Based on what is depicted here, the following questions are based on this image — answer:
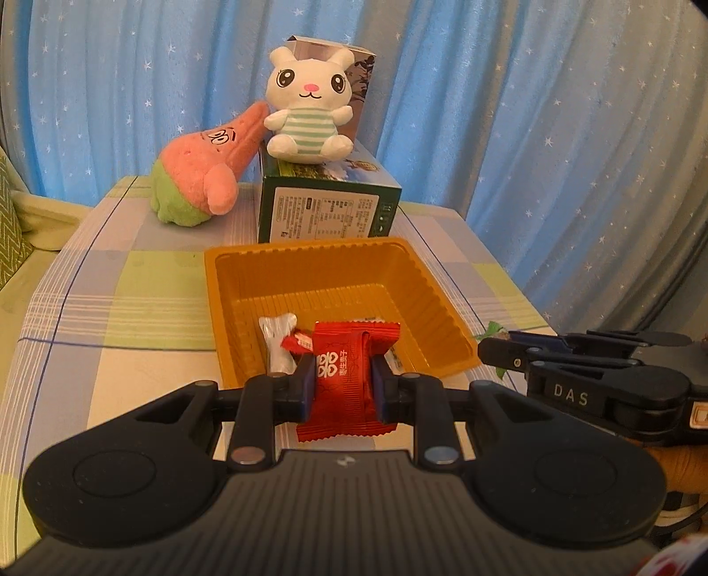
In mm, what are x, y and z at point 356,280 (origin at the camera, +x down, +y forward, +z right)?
(-1, 463, 15)

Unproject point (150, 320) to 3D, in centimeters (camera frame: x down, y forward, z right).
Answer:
(4.7, 34.3, -23.3)

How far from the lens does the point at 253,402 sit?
0.082 m

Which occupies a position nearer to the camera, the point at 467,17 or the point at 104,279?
the point at 104,279

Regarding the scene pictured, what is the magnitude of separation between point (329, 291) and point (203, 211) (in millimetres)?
234

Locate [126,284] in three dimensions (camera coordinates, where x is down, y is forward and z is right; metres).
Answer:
(0.005, 0.370, -0.292)

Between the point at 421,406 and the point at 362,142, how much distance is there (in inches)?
26.89

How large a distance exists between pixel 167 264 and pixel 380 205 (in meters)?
0.324

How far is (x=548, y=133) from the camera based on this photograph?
0.679 meters

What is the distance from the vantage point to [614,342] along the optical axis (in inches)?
6.26

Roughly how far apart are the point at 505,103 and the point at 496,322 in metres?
0.533

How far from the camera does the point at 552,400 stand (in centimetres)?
13.4

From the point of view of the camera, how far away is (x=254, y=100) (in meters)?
0.689

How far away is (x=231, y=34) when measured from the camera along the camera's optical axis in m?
0.584

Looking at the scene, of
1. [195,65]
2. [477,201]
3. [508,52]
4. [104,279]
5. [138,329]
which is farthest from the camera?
[477,201]

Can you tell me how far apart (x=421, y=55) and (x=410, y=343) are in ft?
2.095

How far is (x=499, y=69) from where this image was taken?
21.36 inches

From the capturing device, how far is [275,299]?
415 mm

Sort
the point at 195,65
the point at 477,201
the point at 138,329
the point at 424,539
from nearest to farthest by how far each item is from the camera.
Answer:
the point at 424,539
the point at 138,329
the point at 195,65
the point at 477,201

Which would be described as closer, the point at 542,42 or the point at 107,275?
the point at 107,275

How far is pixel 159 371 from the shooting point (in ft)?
0.990

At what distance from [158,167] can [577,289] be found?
1272 mm

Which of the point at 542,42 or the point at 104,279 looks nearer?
the point at 104,279
